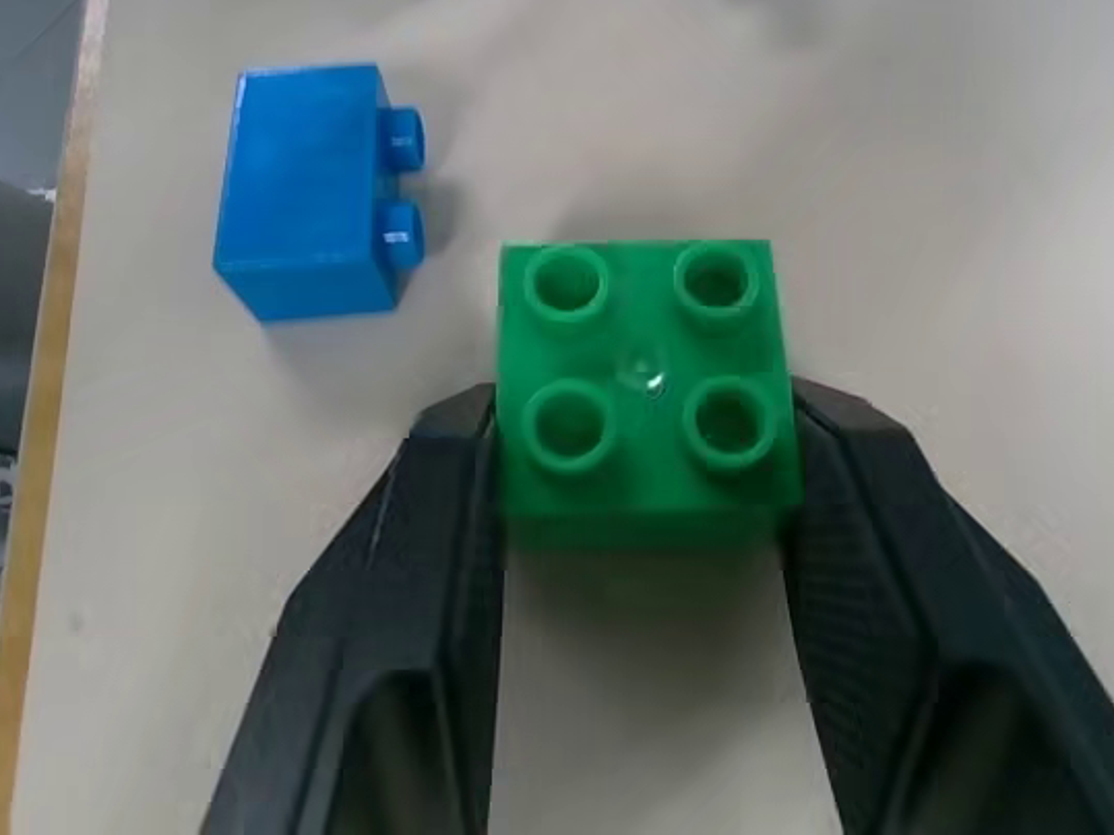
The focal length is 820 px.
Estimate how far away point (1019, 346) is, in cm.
10.7
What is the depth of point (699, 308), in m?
0.083
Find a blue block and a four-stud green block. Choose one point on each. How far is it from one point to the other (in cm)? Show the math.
Blue block: pixel (321, 193), depth ≈ 10.2 cm
Four-stud green block: pixel (643, 379), depth ≈ 8.3 cm
Difference across the image ≈ 4.5 cm
Depth difference = 10.2 - 8.3 = 1.9 cm
Total distance = √(difference across the image² + depth difference²) = √(4.5² + 1.9²) = 4.9 cm
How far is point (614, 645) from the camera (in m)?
0.090
